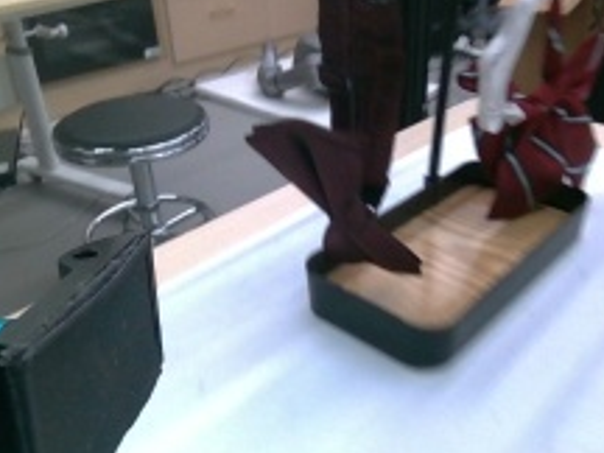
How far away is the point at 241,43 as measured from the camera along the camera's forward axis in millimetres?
3032

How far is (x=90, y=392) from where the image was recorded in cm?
7.7

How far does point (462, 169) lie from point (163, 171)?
1771 millimetres

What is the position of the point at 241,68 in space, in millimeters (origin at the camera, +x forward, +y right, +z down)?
(3051, -292, -782)

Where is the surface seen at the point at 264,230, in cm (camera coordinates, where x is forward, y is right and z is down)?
(48.3, -2.9, 0.3)

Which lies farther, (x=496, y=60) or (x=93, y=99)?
(x=93, y=99)

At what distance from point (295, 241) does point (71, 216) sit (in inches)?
61.32

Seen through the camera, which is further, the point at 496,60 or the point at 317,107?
the point at 317,107

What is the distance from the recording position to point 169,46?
2772 mm

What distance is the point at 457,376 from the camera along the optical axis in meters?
0.307

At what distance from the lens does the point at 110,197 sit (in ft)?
6.148

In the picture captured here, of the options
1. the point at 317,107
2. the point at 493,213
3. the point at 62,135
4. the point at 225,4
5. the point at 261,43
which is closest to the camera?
the point at 493,213

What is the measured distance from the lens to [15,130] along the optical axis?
2308mm

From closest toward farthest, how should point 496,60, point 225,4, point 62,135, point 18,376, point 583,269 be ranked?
1. point 18,376
2. point 496,60
3. point 583,269
4. point 62,135
5. point 225,4

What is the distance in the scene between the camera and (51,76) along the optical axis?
8.205 ft

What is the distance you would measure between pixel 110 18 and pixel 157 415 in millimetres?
2574

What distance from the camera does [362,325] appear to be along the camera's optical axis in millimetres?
327

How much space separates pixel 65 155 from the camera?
4.090ft

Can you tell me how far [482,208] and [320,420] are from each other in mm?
222

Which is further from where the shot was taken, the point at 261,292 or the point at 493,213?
the point at 493,213

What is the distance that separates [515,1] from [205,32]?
2.703 meters

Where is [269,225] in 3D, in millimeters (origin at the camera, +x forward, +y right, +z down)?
(490, -25, -1)

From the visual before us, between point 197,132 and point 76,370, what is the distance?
123.5cm
